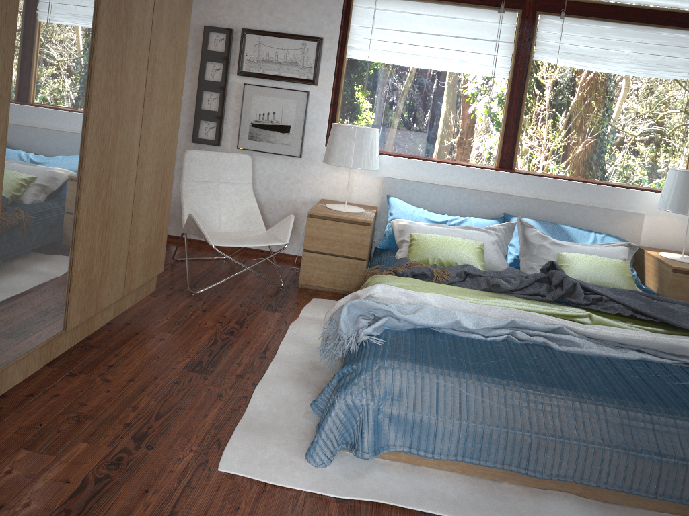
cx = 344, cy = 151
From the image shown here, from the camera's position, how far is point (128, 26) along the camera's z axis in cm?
240

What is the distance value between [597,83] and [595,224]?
103cm

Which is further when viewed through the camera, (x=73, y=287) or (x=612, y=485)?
(x=73, y=287)

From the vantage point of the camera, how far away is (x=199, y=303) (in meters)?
3.36

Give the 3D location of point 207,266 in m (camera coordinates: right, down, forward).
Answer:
(-0.95, 0.80, 4.09)

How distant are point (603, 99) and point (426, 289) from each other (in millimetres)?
2346

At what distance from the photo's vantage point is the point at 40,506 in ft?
5.40

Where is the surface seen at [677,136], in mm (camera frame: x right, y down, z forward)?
(2414, -108, 4260)

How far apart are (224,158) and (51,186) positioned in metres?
2.06

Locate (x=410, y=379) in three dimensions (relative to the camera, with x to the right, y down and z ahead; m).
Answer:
(0.24, 0.83, 2.12)

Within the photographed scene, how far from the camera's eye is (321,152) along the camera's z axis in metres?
4.45

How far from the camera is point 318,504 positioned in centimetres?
180

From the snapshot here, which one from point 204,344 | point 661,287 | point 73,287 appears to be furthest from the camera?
point 661,287

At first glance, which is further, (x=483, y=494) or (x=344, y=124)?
(x=344, y=124)

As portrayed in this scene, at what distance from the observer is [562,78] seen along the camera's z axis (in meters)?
4.35

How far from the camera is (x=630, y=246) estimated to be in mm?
3907

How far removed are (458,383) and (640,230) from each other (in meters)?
2.69

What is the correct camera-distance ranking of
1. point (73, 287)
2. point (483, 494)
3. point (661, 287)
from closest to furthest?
1. point (483, 494)
2. point (73, 287)
3. point (661, 287)

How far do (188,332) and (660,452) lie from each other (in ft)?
6.83

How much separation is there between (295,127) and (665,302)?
2635 millimetres

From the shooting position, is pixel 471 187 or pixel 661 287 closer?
pixel 661 287

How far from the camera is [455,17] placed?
437 cm

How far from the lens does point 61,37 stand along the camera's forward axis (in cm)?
198
